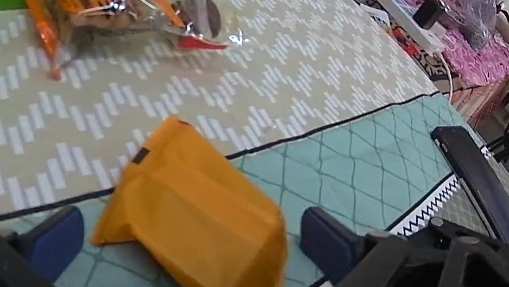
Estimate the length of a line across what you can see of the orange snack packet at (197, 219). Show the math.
Actual size ≈ 7.8 cm
Opposite edges: (122, 172), (283, 272)
Size in the image = √((283 − 122)² + (272 − 172)²) = 190 px
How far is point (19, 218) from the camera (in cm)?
15.0
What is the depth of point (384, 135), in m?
0.30
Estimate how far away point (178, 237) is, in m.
0.15
